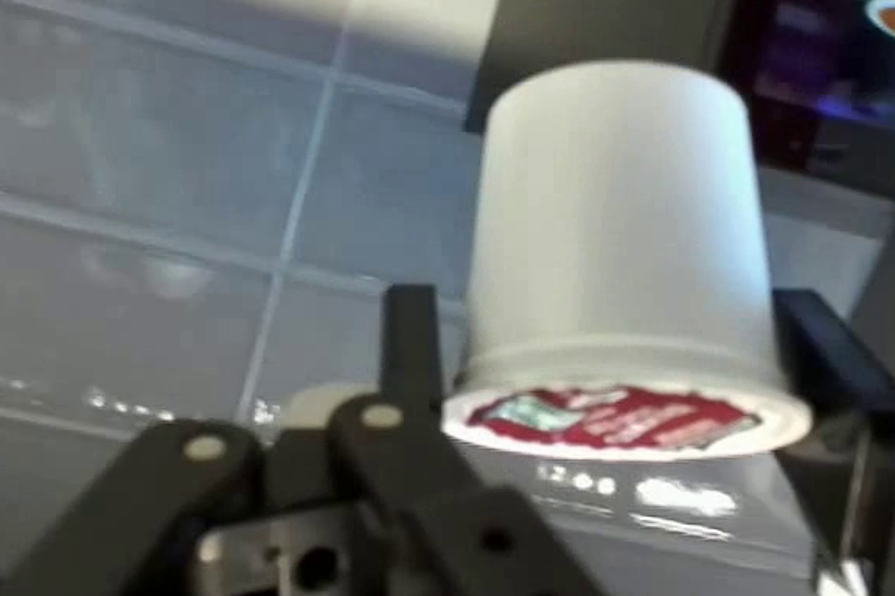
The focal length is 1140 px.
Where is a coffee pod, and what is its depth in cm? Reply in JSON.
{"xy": [623, 342], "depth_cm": 14.6}
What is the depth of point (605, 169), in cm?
15.9
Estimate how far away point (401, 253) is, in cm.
60.9
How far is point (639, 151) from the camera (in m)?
0.16
